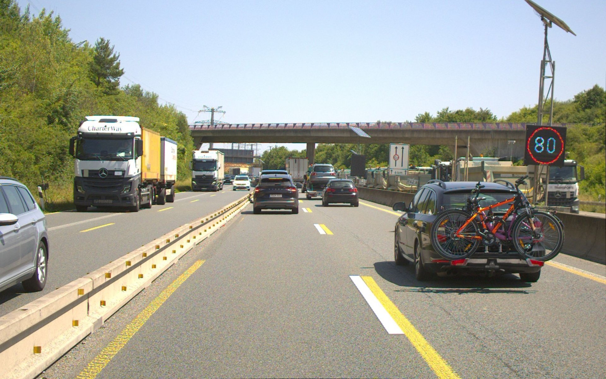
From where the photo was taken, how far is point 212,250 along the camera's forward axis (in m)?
21.3

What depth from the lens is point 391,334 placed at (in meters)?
10.2

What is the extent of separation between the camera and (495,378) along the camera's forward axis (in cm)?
813

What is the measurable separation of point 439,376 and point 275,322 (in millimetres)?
3161

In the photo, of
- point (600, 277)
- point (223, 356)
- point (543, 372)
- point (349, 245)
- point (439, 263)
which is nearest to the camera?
point (543, 372)

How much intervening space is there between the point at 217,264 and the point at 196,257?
135 cm

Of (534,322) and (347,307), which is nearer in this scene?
(534,322)

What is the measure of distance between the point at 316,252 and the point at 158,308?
350 inches

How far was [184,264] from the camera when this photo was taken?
18.0 meters

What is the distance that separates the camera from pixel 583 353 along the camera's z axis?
30.6 ft

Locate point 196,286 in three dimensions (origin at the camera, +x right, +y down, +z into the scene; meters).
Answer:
(-1.41, 1.35, 14.58)

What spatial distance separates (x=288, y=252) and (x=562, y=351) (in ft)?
38.1

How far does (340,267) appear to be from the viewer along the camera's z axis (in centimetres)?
1773

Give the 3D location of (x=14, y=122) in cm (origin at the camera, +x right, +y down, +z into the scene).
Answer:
(-1364, -298, 5143)

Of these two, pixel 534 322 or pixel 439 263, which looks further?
pixel 439 263

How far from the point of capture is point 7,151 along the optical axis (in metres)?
48.5

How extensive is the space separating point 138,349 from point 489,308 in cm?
470

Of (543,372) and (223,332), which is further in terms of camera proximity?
(223,332)

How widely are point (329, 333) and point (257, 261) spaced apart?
8486 mm

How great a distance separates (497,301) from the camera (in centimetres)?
1312

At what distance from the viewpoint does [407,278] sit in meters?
16.0

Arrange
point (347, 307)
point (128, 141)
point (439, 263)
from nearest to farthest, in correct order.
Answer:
point (347, 307) → point (439, 263) → point (128, 141)

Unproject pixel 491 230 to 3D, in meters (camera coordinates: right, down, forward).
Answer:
(2.40, 0.55, 13.61)
